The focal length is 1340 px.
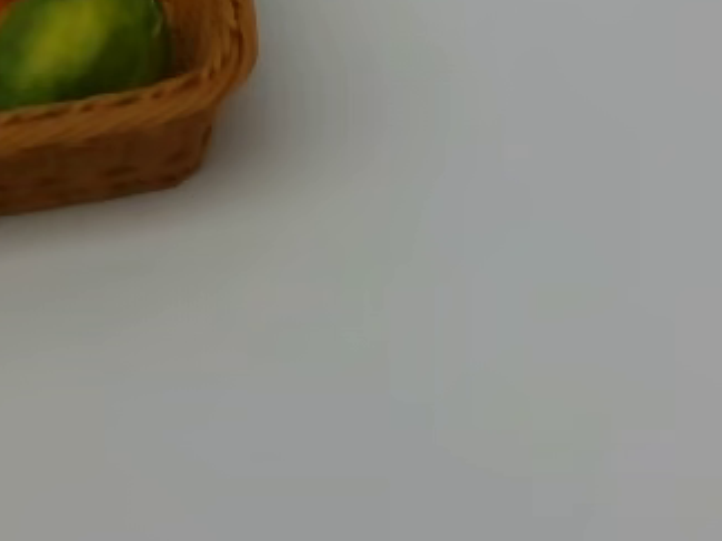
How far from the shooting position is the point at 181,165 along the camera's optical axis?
1.708 feet

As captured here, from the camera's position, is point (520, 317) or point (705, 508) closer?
point (705, 508)

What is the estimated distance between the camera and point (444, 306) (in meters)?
0.489

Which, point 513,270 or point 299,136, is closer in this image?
point 513,270

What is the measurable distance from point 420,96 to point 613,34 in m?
0.089

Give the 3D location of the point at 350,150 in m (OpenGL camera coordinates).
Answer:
(-0.004, 0.049, -0.549)

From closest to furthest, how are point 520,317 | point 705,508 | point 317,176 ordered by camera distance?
point 705,508, point 520,317, point 317,176

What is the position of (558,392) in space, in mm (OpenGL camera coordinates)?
(66, -41, -460)

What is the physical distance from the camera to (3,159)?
48.2 cm

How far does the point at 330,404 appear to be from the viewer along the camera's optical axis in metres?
0.462

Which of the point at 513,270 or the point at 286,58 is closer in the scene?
the point at 513,270

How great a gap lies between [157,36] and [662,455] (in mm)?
241

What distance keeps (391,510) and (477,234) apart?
125 mm

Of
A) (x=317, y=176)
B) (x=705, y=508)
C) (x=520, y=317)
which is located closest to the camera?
(x=705, y=508)

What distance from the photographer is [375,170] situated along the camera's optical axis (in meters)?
0.540

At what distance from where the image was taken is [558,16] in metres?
0.597

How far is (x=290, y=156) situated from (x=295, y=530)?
176 millimetres

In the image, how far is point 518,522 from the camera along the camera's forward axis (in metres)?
0.427

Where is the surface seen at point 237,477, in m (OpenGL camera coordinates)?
(-0.041, -0.069, -0.443)

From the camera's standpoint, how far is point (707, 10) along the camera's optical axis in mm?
593

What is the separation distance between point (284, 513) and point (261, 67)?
229 millimetres

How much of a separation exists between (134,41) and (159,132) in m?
0.041

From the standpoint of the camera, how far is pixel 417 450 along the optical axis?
1.467 ft
